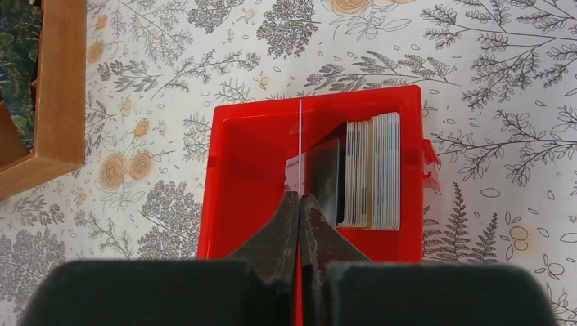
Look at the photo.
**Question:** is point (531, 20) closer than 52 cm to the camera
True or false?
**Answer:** true

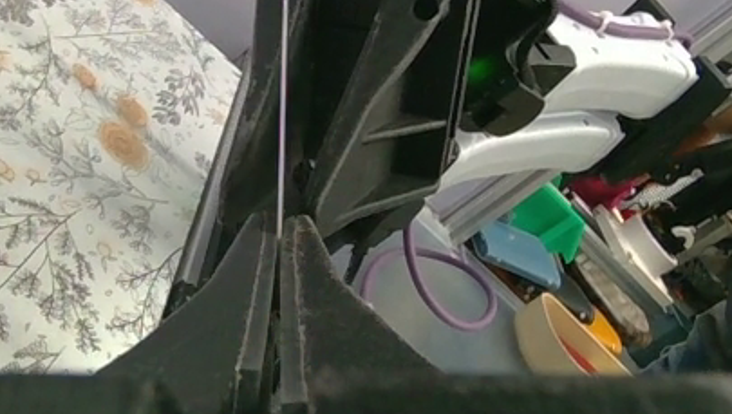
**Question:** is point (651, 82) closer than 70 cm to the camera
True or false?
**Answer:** true

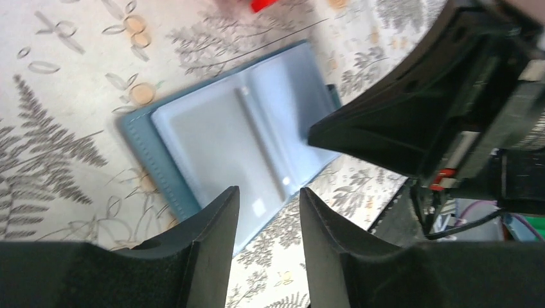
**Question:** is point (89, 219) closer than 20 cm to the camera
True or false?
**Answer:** true

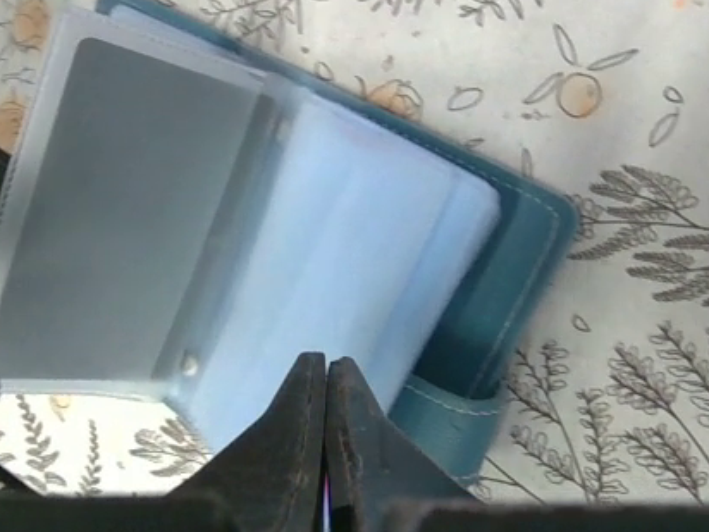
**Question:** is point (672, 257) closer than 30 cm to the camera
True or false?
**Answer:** true

